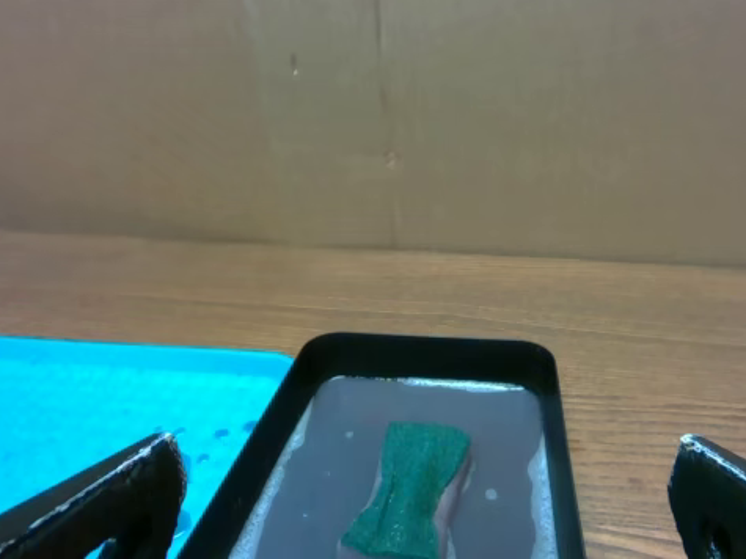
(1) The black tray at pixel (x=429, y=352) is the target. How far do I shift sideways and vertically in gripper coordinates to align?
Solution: Move 0.2 cm right and 15.0 cm down.
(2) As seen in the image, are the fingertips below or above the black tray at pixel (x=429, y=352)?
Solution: In the image, the fingertips are below the black tray at pixel (x=429, y=352).
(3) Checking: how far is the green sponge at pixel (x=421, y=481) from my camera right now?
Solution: Estimated at 29.2 cm.
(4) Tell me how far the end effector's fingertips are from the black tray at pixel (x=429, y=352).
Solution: I'd put it at 30.5 cm.
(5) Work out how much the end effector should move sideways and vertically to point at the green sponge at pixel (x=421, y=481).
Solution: Just 0.2 cm left and 15.8 cm down.
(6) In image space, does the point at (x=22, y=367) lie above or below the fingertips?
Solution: The point at (x=22, y=367) appears above the fingertips in the image.
